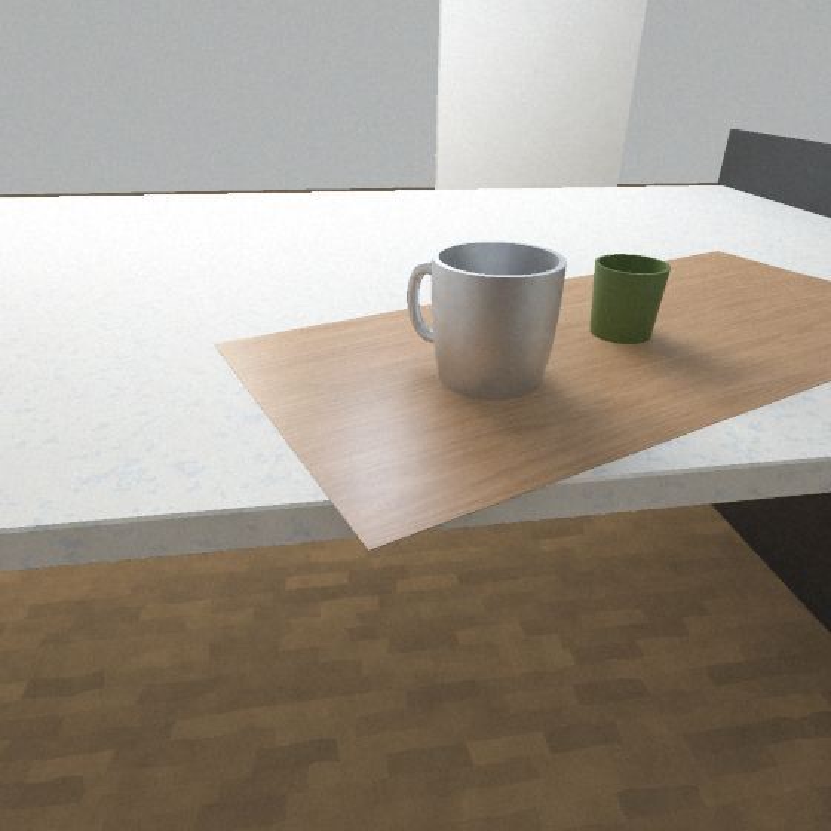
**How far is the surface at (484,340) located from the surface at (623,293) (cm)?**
17.1

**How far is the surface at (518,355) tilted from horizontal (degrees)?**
84

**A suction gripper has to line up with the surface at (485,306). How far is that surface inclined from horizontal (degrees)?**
89

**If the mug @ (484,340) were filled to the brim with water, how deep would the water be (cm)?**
8.6

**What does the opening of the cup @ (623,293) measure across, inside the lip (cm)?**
5.7

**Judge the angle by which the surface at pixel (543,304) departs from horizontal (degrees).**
89

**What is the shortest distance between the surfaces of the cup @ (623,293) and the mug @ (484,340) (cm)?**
8.2

